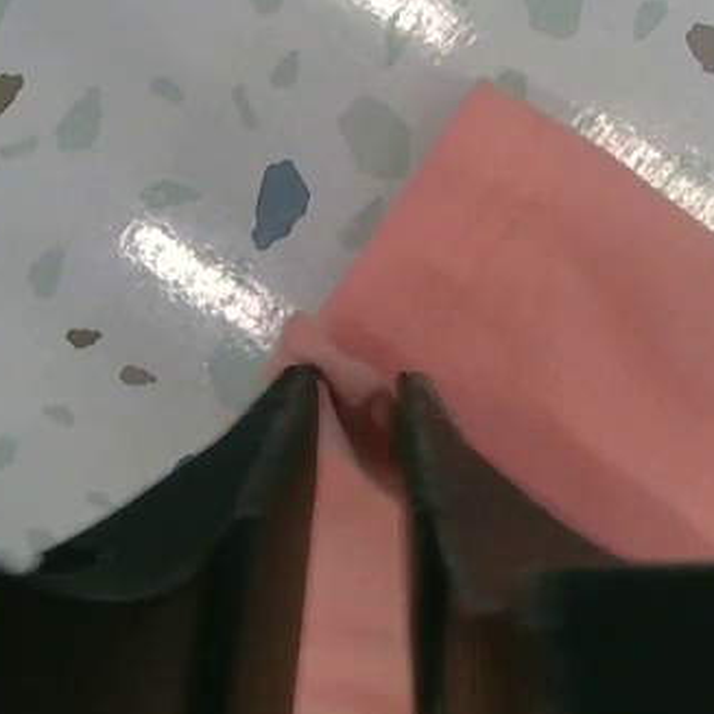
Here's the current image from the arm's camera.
Projected onto the approach axis, the distance from the fingertips to the cloth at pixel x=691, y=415 comes to 19 millimetres.
Relative to the end effector, the cloth falls on the right.
